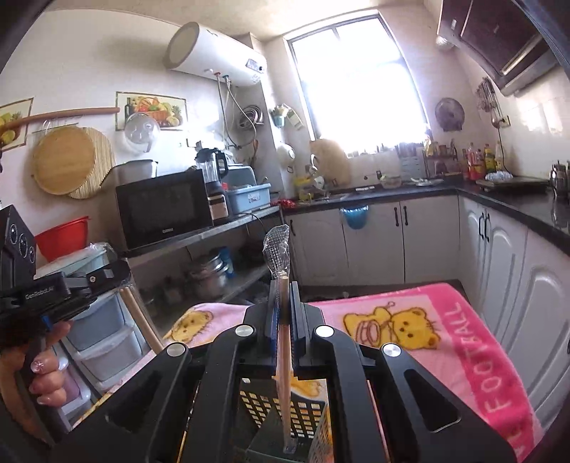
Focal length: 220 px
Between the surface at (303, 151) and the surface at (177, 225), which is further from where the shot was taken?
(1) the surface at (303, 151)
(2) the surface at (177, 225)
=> 1
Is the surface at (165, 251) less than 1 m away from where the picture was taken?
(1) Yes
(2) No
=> 1
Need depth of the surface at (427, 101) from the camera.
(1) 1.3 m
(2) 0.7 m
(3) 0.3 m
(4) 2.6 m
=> 1
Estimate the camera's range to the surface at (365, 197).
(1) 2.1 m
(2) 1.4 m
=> 2
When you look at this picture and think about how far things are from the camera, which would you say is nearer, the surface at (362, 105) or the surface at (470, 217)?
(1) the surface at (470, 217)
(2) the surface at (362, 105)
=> 1
